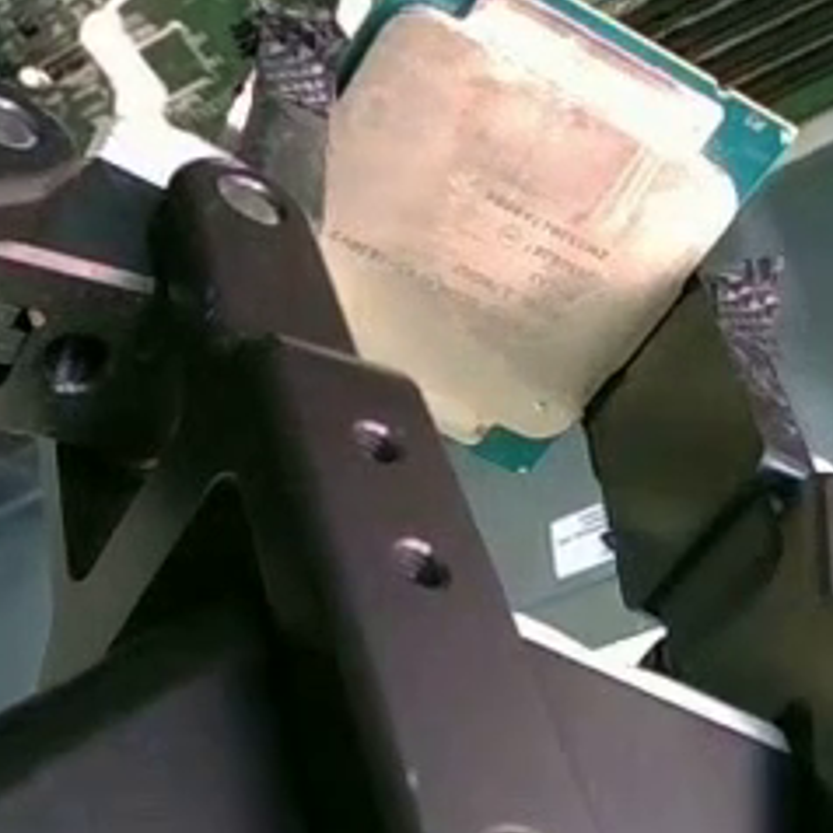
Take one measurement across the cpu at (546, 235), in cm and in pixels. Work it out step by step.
True size ~ 4.1 cm
Opposite edges: (331, 109), (666, 306)
Apparent size = sqrt((666 - 331)**2 + (306 - 109)**2) = 389 px
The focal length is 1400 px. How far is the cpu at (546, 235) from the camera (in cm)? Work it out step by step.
Distance from the camera = focal length * true size / apparent size = 1400 * 4.1 / 389 = 14.8 cm
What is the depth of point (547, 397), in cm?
15.4
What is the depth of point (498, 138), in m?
0.139
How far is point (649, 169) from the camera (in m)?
0.139
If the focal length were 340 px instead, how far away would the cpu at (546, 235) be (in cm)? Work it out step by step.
Distance from the camera = focal length * true size / apparent size = 340 * 4.1 / 389 = 3.6 cm
